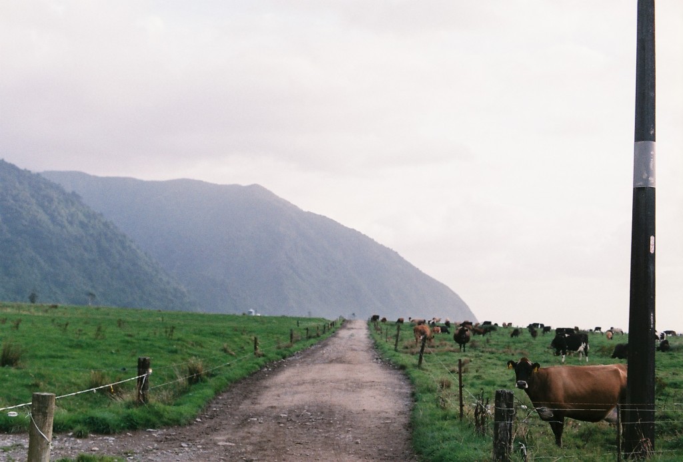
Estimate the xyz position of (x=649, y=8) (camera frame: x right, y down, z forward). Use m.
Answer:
(5.58, -4.02, 11.24)

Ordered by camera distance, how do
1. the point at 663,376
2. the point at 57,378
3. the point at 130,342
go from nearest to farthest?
the point at 57,378, the point at 663,376, the point at 130,342

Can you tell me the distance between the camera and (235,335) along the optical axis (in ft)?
140

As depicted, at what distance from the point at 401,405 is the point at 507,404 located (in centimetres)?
829

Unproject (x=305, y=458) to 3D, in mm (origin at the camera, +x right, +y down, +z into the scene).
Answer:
(-702, 4468, 12227)

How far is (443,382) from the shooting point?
2195cm

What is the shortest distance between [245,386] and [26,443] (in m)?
9.82

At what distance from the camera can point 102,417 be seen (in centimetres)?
1399

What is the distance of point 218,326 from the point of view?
5447 cm

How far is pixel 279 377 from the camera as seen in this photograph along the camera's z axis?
24.3m

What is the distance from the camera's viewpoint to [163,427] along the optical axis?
14.7m

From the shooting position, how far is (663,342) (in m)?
42.2

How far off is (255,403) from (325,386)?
4189 mm

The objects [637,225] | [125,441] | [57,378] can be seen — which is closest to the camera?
[637,225]

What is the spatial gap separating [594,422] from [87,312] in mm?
67228

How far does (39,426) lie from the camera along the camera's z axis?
7.68 metres

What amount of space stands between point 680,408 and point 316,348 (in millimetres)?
25002

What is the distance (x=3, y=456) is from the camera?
1116cm

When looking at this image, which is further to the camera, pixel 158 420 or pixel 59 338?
pixel 59 338

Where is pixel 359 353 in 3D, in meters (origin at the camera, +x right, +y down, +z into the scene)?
(1.07, 7.15, 36.31)

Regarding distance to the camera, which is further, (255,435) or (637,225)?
(255,435)

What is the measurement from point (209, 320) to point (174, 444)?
62283mm
